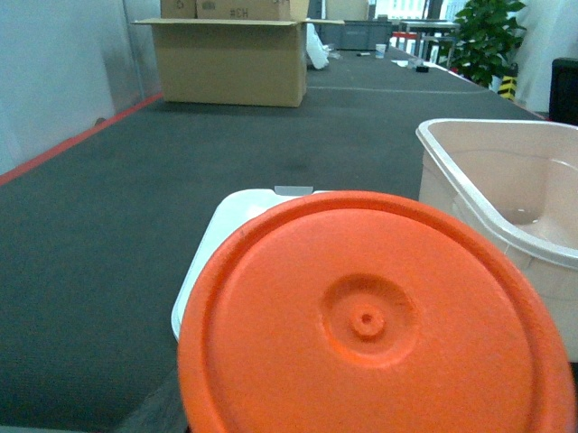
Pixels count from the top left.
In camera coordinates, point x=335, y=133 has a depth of 37.2 inches.
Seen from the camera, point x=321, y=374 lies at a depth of 2.9 inches.
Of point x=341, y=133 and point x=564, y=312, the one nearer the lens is point x=564, y=312.
